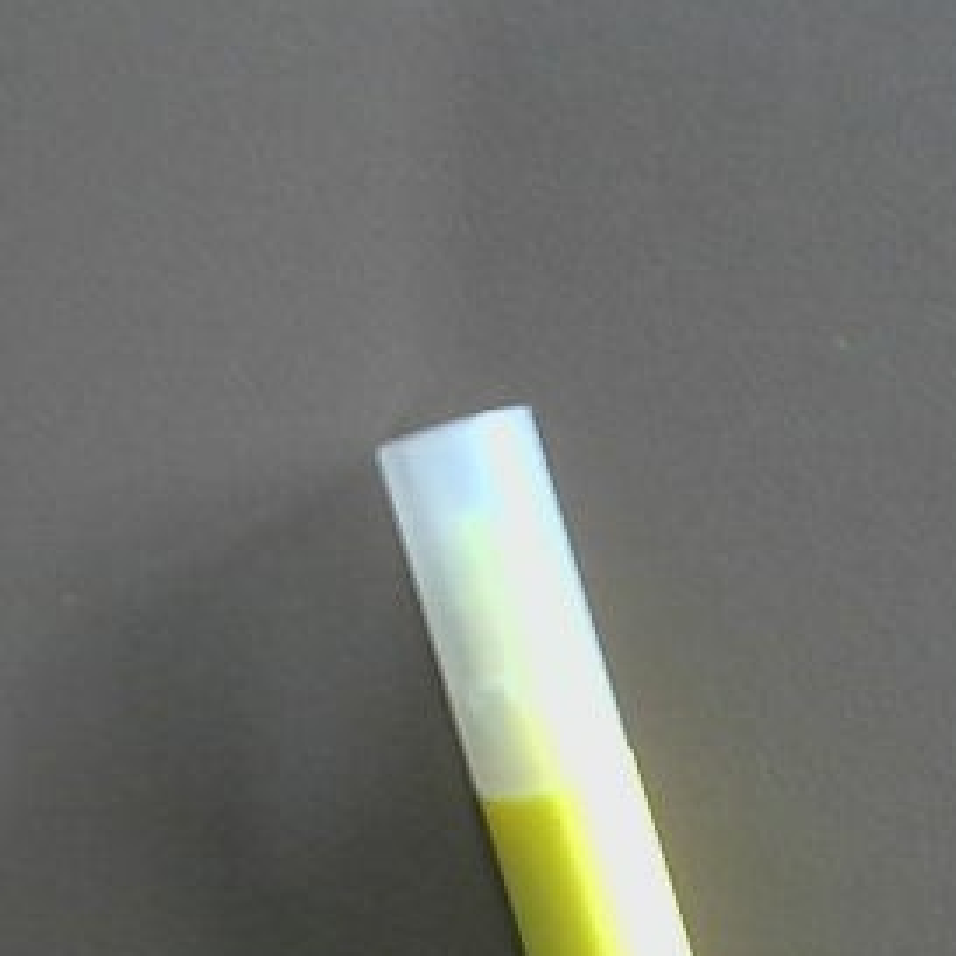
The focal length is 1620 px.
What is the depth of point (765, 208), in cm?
16.3
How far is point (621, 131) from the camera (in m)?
0.16
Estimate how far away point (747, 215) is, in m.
0.16
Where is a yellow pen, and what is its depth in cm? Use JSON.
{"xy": [470, 481], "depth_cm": 15.2}
